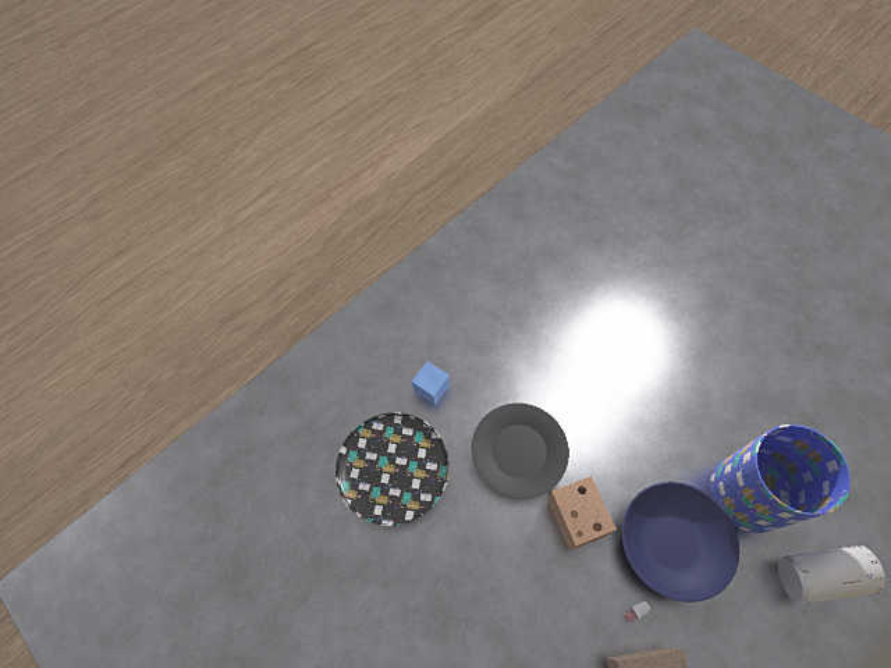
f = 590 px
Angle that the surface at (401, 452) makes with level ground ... 0°
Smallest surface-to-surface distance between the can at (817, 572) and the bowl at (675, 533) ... 64 millimeters
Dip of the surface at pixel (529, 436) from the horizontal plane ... 1°
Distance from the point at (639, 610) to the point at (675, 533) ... 133 millimeters
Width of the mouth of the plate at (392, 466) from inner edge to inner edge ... 185 millimeters
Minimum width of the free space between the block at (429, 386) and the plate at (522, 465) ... 85 millimeters
